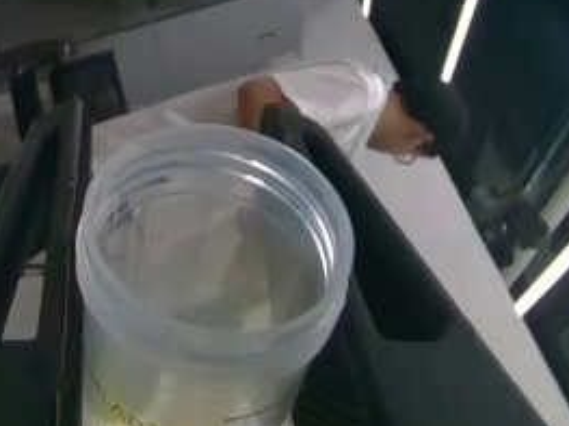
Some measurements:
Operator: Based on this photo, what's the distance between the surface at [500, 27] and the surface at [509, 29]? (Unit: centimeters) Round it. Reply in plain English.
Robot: The 3D distance between the surface at [500, 27] and the surface at [509, 29] comes to 9 cm.
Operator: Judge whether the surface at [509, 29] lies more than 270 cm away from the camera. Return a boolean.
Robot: true
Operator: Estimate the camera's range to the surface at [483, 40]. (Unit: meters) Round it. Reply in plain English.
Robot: In this image, the depth of the surface at [483, 40] is roughly 4.86 m.
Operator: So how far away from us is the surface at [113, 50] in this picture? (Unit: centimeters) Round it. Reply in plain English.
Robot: Relative to the camera, the surface at [113, 50] sits at a depth of 298 cm.
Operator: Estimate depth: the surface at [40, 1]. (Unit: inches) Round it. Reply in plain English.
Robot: The range from the camera to the surface at [40, 1] is 126 in.
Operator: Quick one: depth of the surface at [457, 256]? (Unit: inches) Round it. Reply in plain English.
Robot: The z-distance from the camera to the surface at [457, 256] is 133 in.
